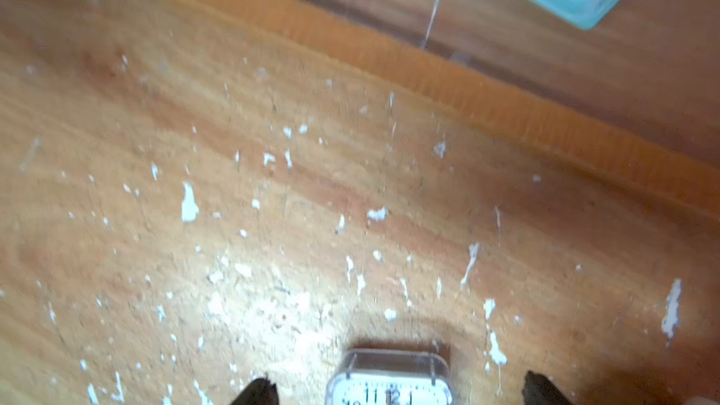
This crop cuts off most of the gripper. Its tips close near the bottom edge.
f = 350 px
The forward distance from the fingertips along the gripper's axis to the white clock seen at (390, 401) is 4.3 cm.
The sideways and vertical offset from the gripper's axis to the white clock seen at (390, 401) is 0.5 cm left and 6.3 cm down.
